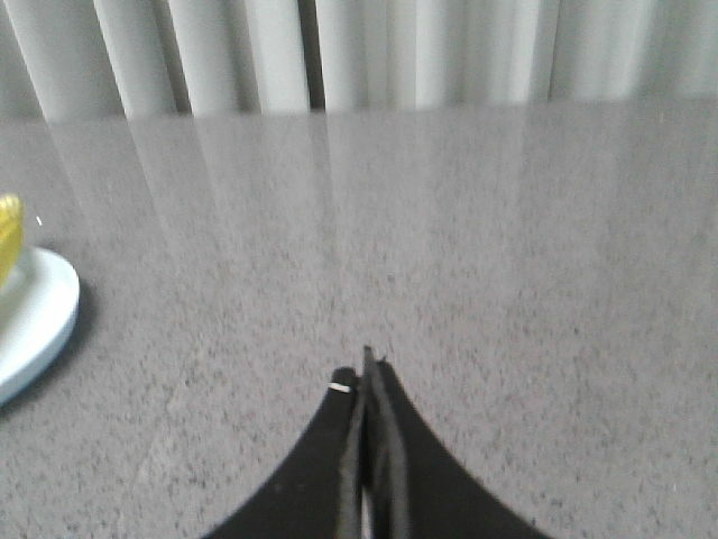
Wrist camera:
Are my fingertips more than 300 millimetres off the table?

no

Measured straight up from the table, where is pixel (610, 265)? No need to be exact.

0 millimetres

